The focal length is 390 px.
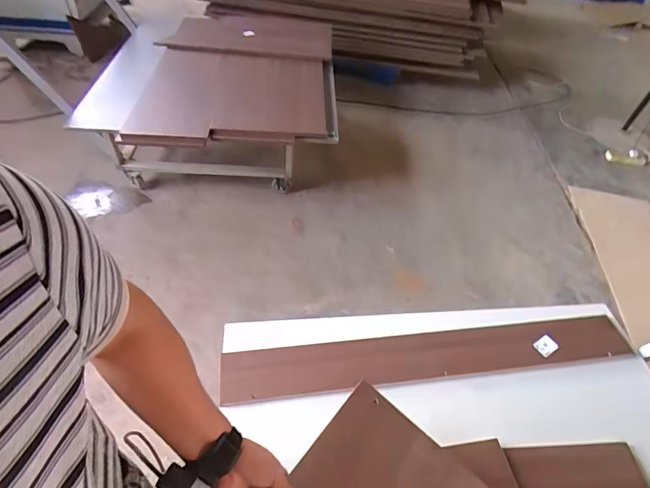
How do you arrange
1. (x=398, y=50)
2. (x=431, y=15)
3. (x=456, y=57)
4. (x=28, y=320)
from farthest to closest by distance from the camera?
(x=456, y=57) > (x=398, y=50) > (x=431, y=15) > (x=28, y=320)

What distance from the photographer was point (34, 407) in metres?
0.209

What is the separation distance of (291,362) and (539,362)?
0.642 metres

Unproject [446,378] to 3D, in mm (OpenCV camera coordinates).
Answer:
(300, 333, 966)

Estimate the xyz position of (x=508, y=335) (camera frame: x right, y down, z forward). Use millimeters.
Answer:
(495, 247, 1052)

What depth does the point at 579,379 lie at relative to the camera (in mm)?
986

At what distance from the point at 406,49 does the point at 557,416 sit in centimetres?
164.2

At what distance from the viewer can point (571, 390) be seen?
0.965 m

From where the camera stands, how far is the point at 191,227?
1.719 meters

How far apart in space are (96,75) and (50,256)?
2.364 meters

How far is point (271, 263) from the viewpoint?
163.1 cm

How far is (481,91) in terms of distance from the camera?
2.252 metres

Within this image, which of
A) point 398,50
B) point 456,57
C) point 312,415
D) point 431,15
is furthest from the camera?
point 456,57

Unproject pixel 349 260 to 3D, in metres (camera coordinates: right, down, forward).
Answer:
(0.109, 0.076, 1.746)

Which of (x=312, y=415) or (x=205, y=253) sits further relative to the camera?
(x=205, y=253)

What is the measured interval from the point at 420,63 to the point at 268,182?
1.013m

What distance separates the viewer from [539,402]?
94.5 centimetres

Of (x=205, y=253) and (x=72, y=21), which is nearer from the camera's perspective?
(x=205, y=253)

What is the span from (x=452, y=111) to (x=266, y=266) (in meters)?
1.408

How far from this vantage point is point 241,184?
67.17 inches

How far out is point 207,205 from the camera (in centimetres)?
174.7

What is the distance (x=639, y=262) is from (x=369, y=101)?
1.451m

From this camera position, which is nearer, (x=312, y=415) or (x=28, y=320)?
(x=28, y=320)
